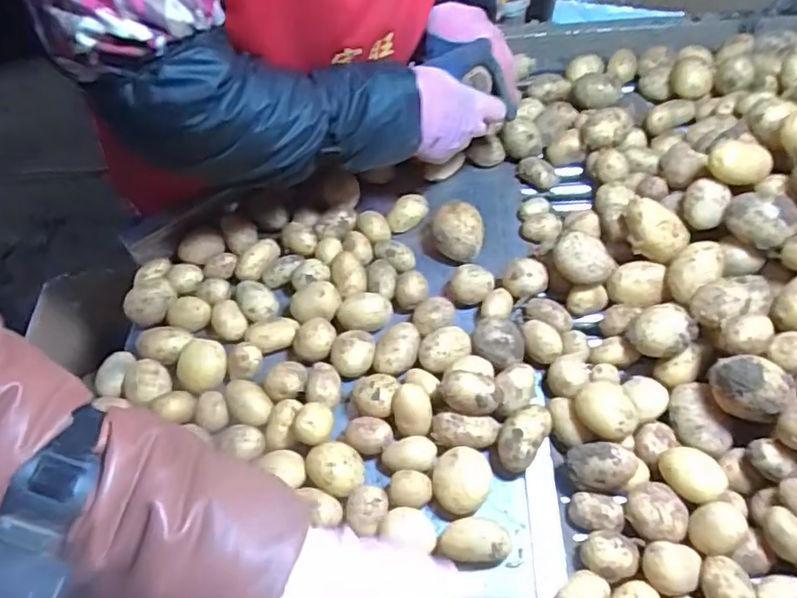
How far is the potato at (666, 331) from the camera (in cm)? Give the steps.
Edges: (625, 332), (698, 331)
True size ≈ 6.7 cm
Apparent size = √((698 - 625)² + (332 - 331)²) = 73 px
Focal length ≈ 610 px
Depth = focal length × true size / apparent size = 610 × 6.7 / 73 = 56.0 cm
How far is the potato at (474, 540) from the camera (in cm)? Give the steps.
Edges: (438, 537), (512, 546)
True size ≈ 5.9 cm
Apparent size = √((512 - 438)² + (546 - 537)²) = 75 px
Depth = focal length × true size / apparent size = 610 × 5.9 / 75 = 48.0 cm
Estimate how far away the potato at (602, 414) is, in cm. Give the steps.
Edges: (586, 383), (625, 438)
True size ≈ 5.7 cm
Apparent size = √((625 - 586)² + (438 - 383)²) = 67 px
Depth = focal length × true size / apparent size = 610 × 5.7 / 67 = 51.9 cm
